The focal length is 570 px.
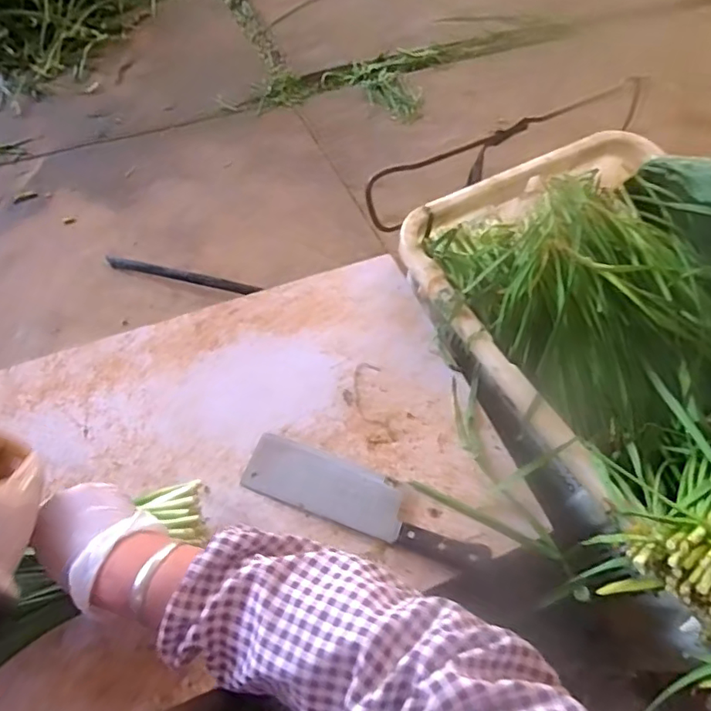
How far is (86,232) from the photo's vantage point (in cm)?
121.6

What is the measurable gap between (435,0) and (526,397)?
5.360 ft

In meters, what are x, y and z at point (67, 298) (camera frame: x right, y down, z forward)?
(-0.581, -0.115, 1.112)

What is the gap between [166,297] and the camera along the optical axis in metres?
1.15

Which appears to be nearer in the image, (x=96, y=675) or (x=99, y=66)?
(x=96, y=675)

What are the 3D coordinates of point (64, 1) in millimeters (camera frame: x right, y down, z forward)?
(-872, -1059, 1618)

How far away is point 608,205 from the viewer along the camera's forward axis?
2.598 ft

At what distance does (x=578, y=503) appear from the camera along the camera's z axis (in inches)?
27.99

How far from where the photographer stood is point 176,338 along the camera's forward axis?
709mm

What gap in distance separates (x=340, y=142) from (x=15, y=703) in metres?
1.27

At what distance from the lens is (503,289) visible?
73.6 cm

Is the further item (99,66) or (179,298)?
(99,66)

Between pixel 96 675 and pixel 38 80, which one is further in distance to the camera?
pixel 38 80

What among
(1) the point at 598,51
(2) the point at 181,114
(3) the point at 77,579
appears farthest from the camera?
(1) the point at 598,51

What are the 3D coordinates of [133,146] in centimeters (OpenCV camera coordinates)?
(-55.3, -52.2, 137.1)

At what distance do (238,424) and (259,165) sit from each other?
0.90 meters

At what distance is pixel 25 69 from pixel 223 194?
30.72 inches

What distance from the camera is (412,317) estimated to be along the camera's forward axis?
76.5 centimetres

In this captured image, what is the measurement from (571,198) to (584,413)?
29.4 cm

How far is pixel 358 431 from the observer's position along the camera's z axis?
676 mm

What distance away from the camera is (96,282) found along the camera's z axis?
114.4 centimetres

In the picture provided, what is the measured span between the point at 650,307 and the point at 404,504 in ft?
1.32

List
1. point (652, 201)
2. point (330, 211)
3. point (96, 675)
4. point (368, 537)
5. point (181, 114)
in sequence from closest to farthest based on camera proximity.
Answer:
point (96, 675) < point (368, 537) < point (652, 201) < point (330, 211) < point (181, 114)
